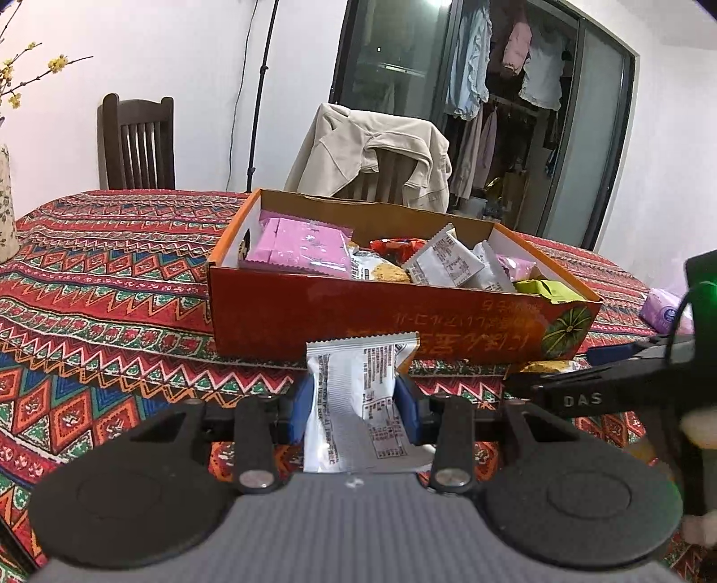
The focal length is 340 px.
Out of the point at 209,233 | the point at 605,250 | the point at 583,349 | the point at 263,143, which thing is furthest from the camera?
the point at 605,250

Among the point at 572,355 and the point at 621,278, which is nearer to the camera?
the point at 572,355

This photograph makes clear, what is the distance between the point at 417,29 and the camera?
1.533 metres

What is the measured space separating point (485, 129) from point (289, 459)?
340.4cm

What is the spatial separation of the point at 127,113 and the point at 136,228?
0.533 m

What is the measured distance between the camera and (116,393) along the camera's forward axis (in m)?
0.164

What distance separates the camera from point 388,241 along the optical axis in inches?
15.29

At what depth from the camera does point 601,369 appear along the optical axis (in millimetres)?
157

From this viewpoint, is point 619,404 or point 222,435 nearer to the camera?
point 222,435

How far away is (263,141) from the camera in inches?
62.61

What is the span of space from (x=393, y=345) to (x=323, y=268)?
70 millimetres

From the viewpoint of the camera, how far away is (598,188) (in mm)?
2112

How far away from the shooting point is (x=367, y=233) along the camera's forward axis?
41.6 cm

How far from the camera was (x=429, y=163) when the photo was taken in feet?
3.601

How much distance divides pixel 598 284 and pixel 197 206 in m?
0.754

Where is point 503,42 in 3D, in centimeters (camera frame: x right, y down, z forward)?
(121.8, -211.9, 195.7)

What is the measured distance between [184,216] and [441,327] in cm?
42.1

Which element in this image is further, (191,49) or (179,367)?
(191,49)

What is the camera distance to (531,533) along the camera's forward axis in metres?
0.040

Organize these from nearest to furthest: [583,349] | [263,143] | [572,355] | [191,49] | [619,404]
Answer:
[619,404] → [572,355] → [583,349] → [191,49] → [263,143]

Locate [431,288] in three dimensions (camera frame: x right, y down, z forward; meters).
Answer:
(0.047, -0.007, 0.204)

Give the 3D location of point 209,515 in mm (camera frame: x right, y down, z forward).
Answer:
(-25, 38, 45)

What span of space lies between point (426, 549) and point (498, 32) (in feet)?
10.416
